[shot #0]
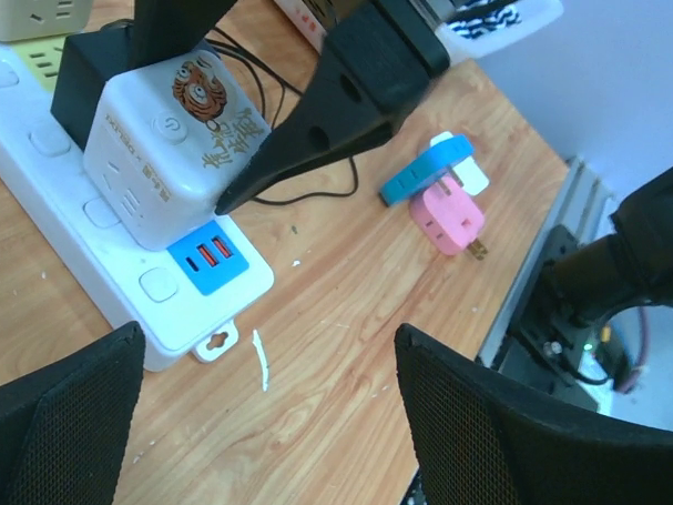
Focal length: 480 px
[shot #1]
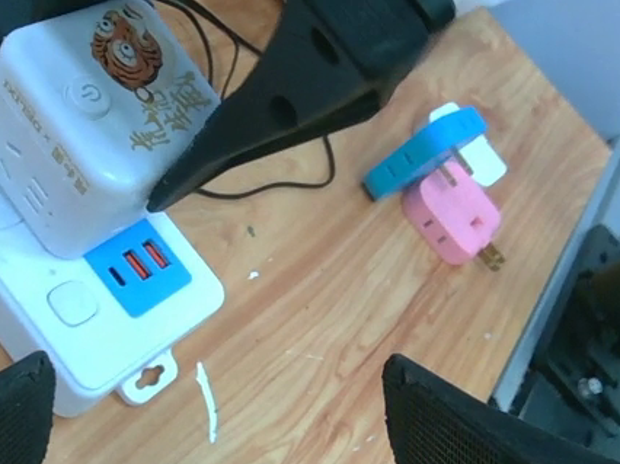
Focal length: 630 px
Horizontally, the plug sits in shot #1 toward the right.
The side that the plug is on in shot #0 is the right.
